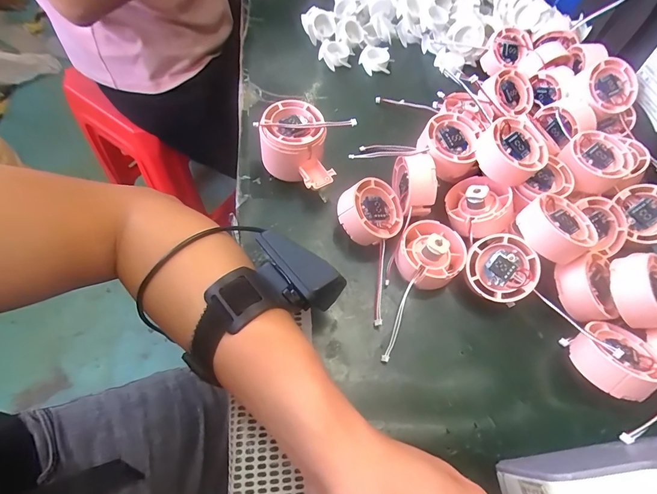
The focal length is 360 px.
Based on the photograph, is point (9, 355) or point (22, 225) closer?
point (22, 225)

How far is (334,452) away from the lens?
17.8 cm

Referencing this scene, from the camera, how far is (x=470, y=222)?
1.024ft

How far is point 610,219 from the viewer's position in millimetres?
314

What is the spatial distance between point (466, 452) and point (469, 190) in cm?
20.2

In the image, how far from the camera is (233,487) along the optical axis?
229 mm

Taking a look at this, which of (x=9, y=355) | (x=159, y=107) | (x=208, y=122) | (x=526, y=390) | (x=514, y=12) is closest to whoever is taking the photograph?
(x=526, y=390)

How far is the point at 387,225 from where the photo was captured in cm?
31.1

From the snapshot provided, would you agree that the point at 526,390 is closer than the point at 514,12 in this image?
Yes

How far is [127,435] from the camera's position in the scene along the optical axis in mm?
394

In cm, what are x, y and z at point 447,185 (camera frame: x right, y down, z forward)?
(11.0, -5.7, 33.6)

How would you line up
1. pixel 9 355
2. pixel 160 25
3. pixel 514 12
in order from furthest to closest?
pixel 9 355
pixel 160 25
pixel 514 12

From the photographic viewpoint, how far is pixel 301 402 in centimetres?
19.0

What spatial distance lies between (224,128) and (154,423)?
0.58 metres

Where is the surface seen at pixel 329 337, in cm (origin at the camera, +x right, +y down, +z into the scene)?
(0.1, 7.1, 28.5)

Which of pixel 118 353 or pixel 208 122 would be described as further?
pixel 118 353

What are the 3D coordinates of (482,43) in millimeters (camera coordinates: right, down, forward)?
(187, -248, 440)

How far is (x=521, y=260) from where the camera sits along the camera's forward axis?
0.944 feet

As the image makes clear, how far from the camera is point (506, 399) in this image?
267 mm

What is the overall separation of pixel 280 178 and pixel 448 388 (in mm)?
231

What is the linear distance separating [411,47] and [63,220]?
0.44 m

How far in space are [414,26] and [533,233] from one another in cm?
31.0

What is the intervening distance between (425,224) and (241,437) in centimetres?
21.5
